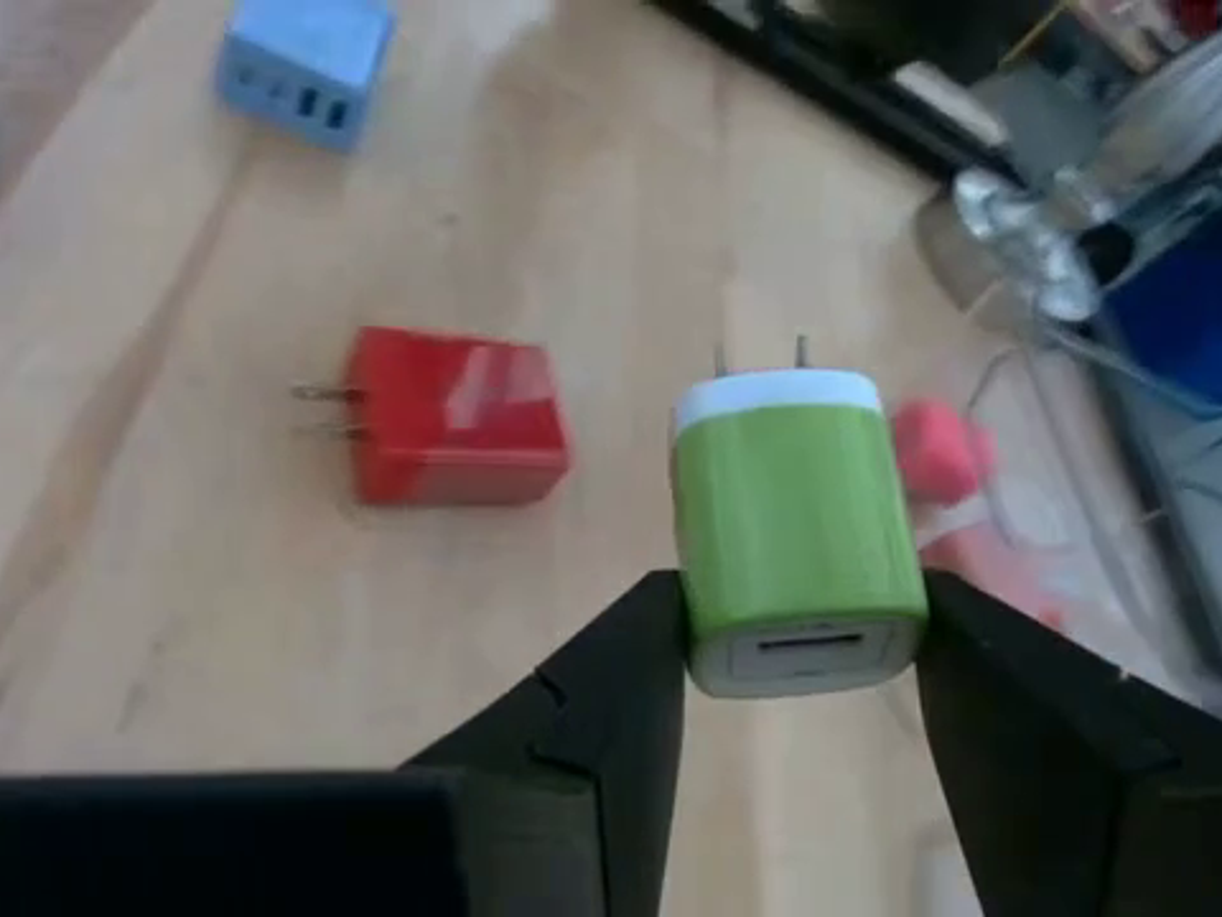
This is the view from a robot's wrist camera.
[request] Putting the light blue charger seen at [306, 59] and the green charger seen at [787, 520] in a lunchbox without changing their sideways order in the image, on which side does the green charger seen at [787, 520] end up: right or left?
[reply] right
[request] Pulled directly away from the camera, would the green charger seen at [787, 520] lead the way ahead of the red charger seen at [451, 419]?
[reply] no
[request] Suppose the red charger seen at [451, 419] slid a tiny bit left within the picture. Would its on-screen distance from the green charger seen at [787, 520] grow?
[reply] yes
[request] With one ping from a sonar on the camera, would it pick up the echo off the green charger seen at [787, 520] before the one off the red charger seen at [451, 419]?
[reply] yes
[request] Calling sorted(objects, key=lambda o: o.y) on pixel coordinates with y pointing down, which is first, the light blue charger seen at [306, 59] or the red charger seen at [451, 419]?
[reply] the light blue charger
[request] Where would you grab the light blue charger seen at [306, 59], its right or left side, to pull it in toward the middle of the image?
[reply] right
